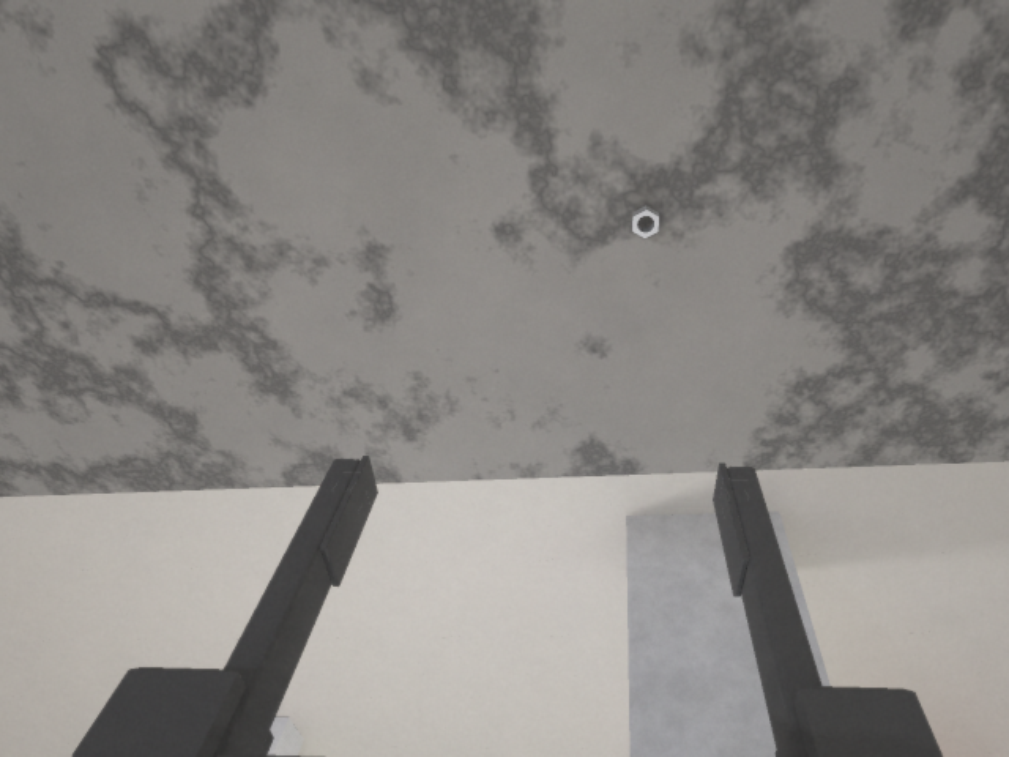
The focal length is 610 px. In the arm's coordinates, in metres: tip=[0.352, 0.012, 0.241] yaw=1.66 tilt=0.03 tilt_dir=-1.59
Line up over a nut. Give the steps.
Nut: at (651, 227)
Going straight down, the gripper lands at: (584, 192)
Error right in the image: about 0.034 m
Error up in the image: about -0.016 m
Image right, in the arm's axes = (cos(yaw), sin(yaw)) = (cos(1.66), sin(1.66)) = (-0.089, 0.996)
Image up, in the arm's axes = (-sin(yaw), cos(yaw)) = (-0.996, -0.089)
Move = error right * image right + error up * image up = 0.034 * (-0.089, 0.996) + (-0.016) * (-0.996, -0.089) = (0.013, 0.035) m
New position = tip + move = (0.352, 0.012) + (0.013, 0.035) = (0.365, 0.047) m
Length of the move = sqrt(0.013^2 + 0.035^2) = 0.037 m
Lined up to begin with (within 0.02 m)? 0.037 >= 0.02, so no
